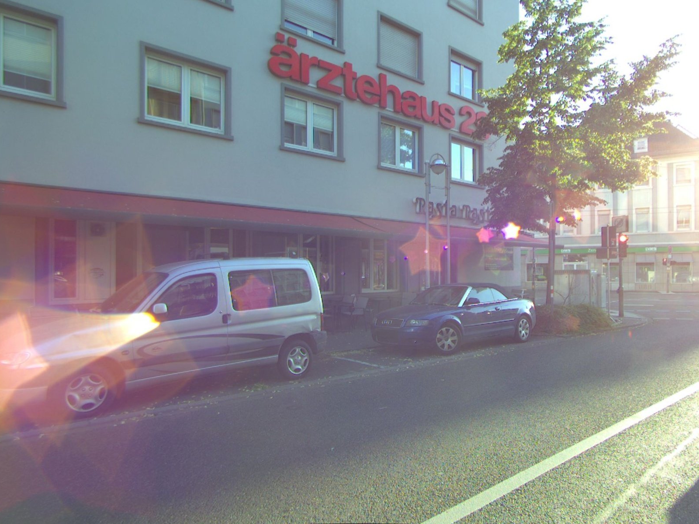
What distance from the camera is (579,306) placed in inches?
469

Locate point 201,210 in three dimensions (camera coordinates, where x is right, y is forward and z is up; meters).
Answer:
(-3.01, 8.83, 1.01)

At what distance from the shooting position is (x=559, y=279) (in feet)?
47.0

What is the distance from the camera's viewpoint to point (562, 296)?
14.2 m

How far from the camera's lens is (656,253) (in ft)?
119

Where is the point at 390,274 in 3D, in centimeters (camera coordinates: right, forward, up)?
(137, 1420, -41)

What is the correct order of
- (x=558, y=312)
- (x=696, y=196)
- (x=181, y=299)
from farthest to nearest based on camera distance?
(x=696, y=196) → (x=558, y=312) → (x=181, y=299)

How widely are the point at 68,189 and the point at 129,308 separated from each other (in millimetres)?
4733

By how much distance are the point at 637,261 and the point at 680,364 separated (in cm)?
4099

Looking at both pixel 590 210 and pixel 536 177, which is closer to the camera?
pixel 536 177

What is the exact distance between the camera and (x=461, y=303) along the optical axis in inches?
347

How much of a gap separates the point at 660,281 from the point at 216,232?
3768 centimetres

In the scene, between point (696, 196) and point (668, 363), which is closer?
point (668, 363)

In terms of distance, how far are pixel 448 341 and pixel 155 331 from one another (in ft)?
17.3

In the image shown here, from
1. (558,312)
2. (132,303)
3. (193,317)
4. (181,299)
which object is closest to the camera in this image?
(132,303)

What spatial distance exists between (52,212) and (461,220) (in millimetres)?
12607

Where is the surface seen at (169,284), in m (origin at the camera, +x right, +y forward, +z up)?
(-2.24, 5.40, -0.27)

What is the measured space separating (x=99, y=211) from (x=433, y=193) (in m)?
10.5

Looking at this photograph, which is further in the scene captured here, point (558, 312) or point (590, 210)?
point (590, 210)

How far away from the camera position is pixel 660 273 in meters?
36.2

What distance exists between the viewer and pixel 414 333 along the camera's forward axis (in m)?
8.00

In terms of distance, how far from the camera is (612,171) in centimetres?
1067

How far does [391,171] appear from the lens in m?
13.8
